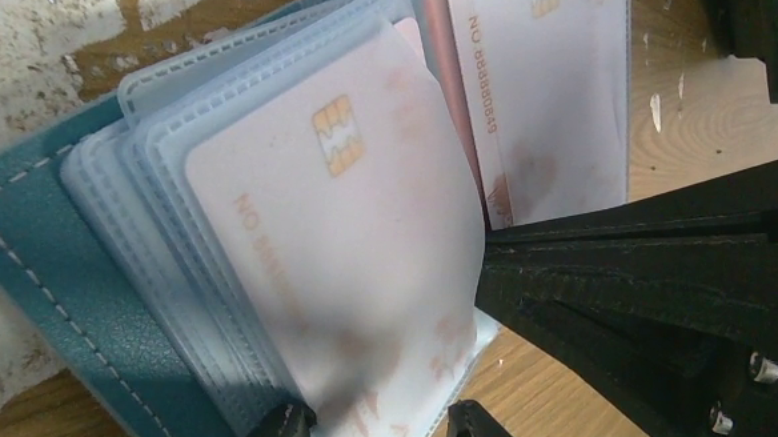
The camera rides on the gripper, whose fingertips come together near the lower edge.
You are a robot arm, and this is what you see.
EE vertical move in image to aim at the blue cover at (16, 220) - Up.
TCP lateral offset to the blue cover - 4.4 centimetres left.
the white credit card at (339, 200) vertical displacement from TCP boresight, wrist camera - 4.1 centimetres up.
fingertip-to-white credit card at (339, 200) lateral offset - 0.7 centimetres left.
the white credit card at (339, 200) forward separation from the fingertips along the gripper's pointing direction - 1.1 centimetres.
